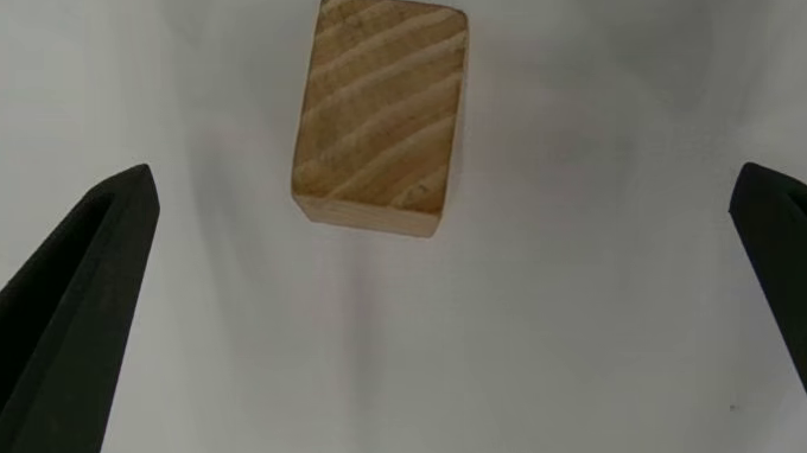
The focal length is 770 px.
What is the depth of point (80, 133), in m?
0.151
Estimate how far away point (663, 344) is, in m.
0.167
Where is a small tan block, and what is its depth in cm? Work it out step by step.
Pixel: (391, 44)
Endpoints: (303, 102), (455, 125)
Apparent span = √((455 - 303)² + (125 - 102)²) = 154 px
True span ≈ 2.5 cm
Depth = focal length × true span / apparent span = 770 × 2.5 / 154 = 12.5 cm
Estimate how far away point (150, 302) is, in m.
0.178
